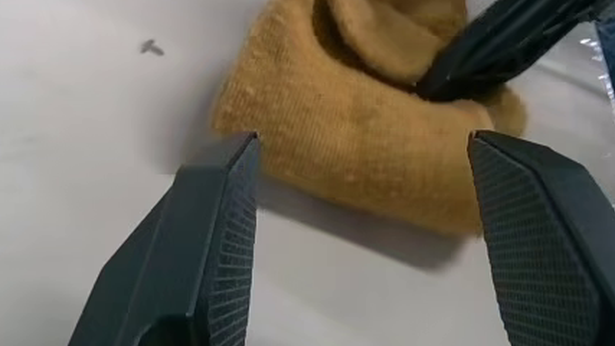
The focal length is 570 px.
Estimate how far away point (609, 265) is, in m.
0.062
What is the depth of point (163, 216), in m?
0.074
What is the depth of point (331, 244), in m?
0.149
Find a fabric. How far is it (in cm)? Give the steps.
Position in the image: (362, 18)
Opposite edges: (257, 20), (520, 132)
Size in the image = √((520 - 257)² + (132 - 20)²) = 286 px
Physical size ≈ 8.7 cm
Depth = focal length × physical size / size in the image = 570 × 8.7 / 286 = 17.3 cm
